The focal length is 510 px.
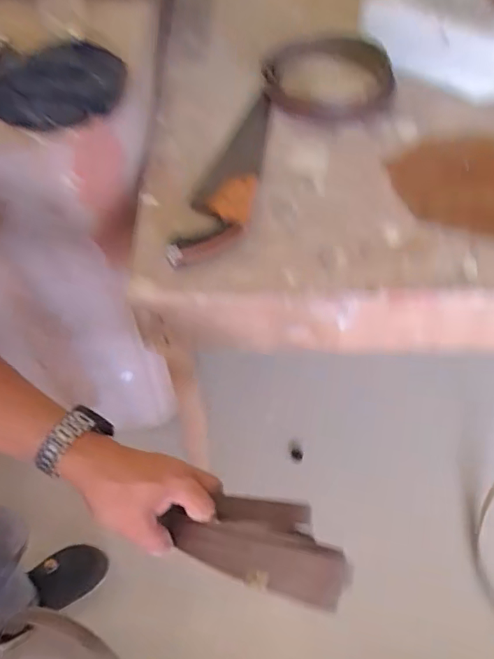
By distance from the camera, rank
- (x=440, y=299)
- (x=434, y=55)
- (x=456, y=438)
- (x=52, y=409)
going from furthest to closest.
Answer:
(x=456, y=438), (x=434, y=55), (x=440, y=299), (x=52, y=409)

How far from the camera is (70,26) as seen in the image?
29.78 inches

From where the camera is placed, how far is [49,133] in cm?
60.9

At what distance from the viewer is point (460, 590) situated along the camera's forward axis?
1.11 metres

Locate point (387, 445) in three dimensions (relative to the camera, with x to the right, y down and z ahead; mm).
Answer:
(311, 255, 1133)

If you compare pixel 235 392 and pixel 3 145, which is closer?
pixel 3 145

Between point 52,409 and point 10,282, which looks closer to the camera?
point 52,409

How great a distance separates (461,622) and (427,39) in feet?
3.69

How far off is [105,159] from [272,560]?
0.51 metres

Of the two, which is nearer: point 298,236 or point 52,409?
point 52,409

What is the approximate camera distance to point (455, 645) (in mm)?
1063

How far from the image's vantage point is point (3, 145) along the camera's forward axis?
616 mm

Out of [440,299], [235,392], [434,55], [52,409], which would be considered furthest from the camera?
[235,392]

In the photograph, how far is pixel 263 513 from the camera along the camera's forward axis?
1.534ft

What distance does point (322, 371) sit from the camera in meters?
1.14

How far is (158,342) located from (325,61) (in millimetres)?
539

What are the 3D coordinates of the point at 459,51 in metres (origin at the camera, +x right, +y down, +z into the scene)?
(0.335, -0.438, 0.793)

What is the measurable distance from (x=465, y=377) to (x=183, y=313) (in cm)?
67.3

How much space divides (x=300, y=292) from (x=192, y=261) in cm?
13.1

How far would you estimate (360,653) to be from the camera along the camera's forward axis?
3.429 ft

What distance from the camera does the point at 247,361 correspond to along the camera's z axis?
1200 millimetres

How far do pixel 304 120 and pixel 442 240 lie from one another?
281 mm

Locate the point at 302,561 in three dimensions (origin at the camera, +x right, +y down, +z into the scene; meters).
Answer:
(0.047, 0.194, 0.435)
